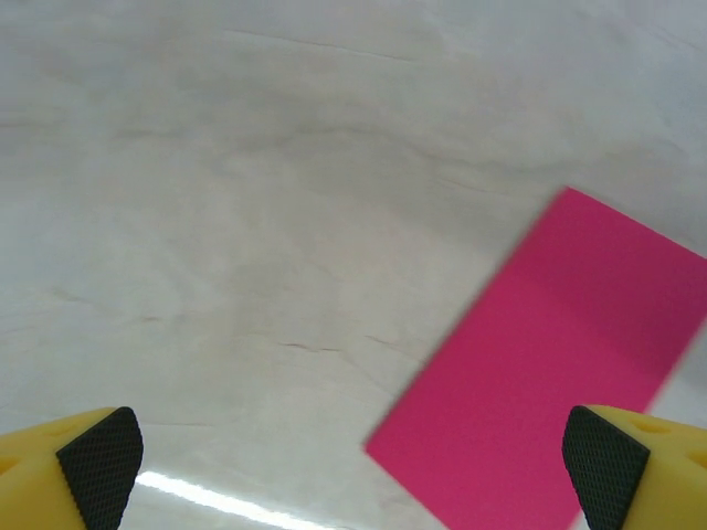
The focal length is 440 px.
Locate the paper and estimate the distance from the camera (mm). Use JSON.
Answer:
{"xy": [541, 387], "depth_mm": 240}

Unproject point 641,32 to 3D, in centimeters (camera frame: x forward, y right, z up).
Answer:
(27.8, 19.1, 15.2)

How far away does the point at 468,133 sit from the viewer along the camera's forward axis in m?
0.25

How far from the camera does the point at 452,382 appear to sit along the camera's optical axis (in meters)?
0.24

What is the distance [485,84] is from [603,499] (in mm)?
231

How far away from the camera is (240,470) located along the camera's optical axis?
21.3 centimetres

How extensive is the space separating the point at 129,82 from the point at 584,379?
287mm

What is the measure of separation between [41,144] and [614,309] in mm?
314

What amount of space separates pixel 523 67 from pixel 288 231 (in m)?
0.17

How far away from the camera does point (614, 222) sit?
0.852ft

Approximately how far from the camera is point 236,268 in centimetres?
21.7

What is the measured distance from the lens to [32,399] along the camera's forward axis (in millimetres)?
195

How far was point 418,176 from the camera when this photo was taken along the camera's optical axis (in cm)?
24.1

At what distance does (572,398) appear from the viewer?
9.45 inches

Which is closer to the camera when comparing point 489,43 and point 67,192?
point 67,192

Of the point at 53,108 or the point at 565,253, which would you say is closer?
the point at 53,108

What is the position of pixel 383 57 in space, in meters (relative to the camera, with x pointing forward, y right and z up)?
(0.239, 0.020, 0.115)

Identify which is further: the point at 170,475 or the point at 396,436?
the point at 396,436
